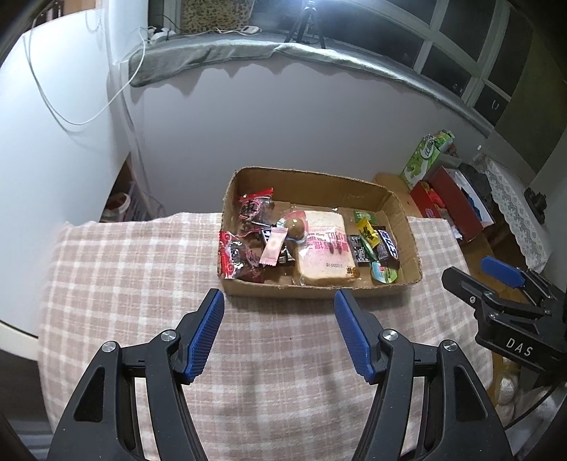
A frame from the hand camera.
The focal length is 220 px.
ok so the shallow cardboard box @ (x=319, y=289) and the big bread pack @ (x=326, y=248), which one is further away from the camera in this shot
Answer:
The big bread pack is farther.
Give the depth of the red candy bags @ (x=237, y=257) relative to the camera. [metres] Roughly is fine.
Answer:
The depth is 0.22 m.
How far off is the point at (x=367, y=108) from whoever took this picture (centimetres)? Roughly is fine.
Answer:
Approximately 59 cm.
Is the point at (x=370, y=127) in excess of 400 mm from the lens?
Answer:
yes
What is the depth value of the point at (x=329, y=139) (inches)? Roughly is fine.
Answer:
I'd estimate 27 in.
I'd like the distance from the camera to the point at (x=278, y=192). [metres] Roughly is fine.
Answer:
Estimated at 0.33 m.
